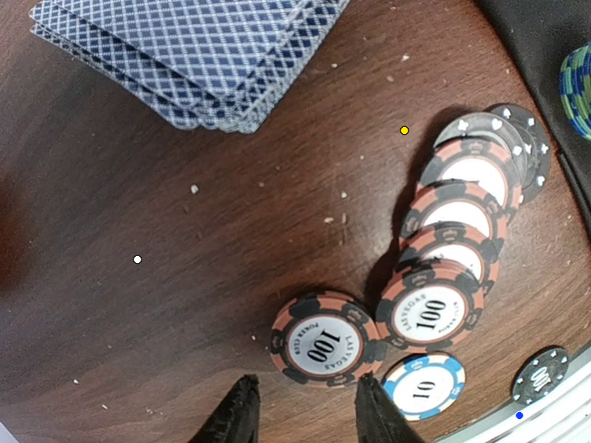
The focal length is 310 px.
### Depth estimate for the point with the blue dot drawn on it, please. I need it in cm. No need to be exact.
12 centimetres

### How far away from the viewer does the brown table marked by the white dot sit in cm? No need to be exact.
11 centimetres

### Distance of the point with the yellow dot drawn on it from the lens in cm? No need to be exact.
10 centimetres

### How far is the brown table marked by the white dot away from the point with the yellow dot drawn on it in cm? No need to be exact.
11 centimetres

